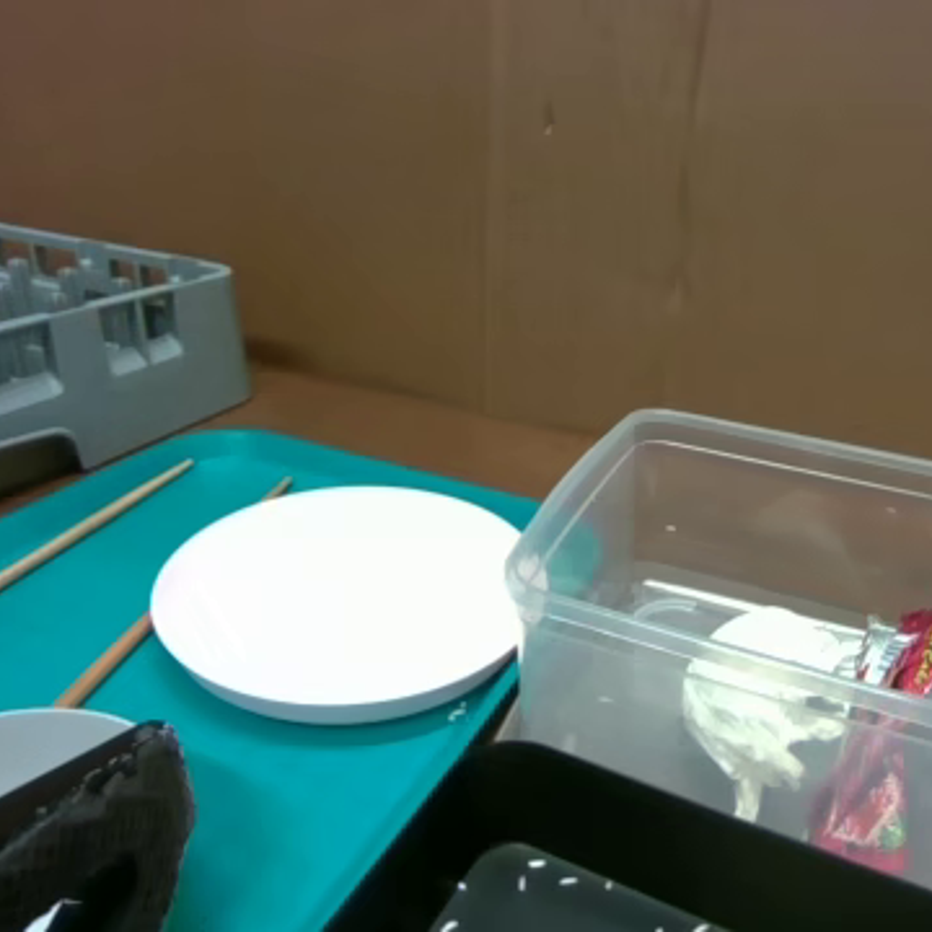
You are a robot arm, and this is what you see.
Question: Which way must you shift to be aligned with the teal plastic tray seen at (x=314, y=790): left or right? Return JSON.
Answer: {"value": "left"}

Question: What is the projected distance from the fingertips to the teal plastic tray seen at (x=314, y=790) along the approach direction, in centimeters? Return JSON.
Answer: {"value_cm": 16.5}

